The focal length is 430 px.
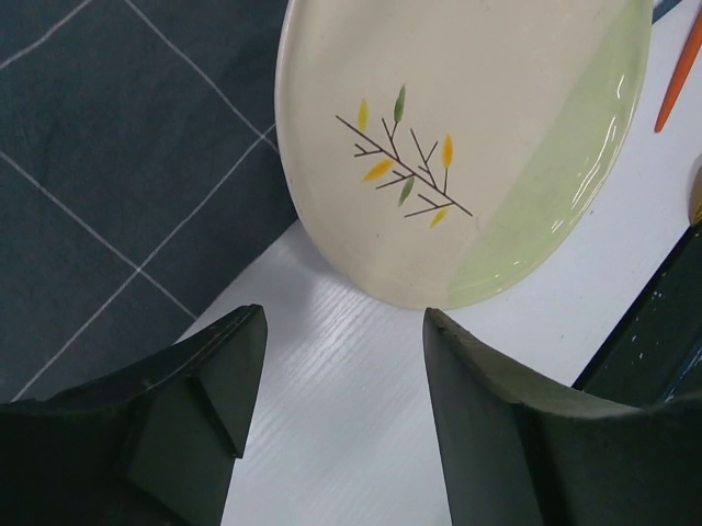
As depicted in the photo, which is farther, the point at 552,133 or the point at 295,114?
the point at 552,133

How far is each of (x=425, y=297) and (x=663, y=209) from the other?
0.655ft

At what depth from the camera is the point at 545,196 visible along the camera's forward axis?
9.58 inches

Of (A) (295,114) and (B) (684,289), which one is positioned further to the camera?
(B) (684,289)

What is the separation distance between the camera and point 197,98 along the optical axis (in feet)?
0.672

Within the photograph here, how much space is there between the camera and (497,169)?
0.219 m

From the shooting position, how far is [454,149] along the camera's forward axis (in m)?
0.203

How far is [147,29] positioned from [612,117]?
0.249 meters

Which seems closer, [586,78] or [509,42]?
[509,42]

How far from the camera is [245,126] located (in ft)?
0.695

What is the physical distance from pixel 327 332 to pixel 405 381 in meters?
0.056

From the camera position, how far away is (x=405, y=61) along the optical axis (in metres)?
0.177

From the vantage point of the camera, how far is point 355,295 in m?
0.234

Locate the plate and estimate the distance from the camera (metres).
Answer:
(472, 132), 0.203 metres

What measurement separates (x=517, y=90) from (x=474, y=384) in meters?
0.174

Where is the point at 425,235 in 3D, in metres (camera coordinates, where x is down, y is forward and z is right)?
(-0.016, 0.216, 0.035)

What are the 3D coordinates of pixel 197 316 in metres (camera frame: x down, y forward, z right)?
(0.024, 0.209, -0.077)

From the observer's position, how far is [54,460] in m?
0.052
